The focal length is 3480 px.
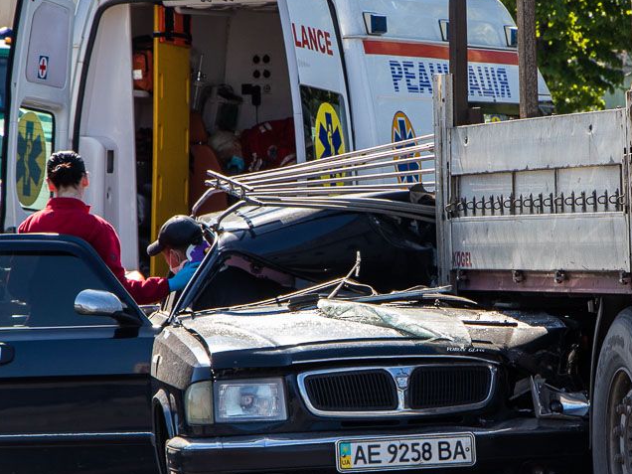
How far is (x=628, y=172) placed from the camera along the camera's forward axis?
12749 millimetres

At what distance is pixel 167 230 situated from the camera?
16847mm

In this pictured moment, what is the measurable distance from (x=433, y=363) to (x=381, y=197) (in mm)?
3918

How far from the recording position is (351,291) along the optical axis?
1611 cm

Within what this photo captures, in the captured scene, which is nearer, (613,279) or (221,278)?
(613,279)

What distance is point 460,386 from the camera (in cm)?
1358

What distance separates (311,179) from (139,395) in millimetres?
3503

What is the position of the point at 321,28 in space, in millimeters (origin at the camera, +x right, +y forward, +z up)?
(34, 21378, 1282)

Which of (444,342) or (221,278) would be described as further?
(221,278)

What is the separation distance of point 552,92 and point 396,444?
4419 centimetres

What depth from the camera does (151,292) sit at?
1710 centimetres

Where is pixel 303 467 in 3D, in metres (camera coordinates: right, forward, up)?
(-0.05, 12.89, -0.86)

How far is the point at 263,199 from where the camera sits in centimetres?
1748

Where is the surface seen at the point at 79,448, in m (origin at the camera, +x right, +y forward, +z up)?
(-1.03, 15.12, -0.92)

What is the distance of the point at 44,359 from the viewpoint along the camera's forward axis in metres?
15.1

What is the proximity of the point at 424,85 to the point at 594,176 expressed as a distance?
982 cm

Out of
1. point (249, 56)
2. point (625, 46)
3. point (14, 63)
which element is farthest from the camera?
point (625, 46)

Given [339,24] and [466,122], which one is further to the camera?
[339,24]

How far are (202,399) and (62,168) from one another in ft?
14.9

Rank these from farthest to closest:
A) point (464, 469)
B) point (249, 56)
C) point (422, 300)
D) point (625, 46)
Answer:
point (625, 46) → point (249, 56) → point (422, 300) → point (464, 469)

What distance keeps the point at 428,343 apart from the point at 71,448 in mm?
2222

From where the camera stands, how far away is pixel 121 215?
899 inches

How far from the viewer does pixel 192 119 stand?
2544 centimetres
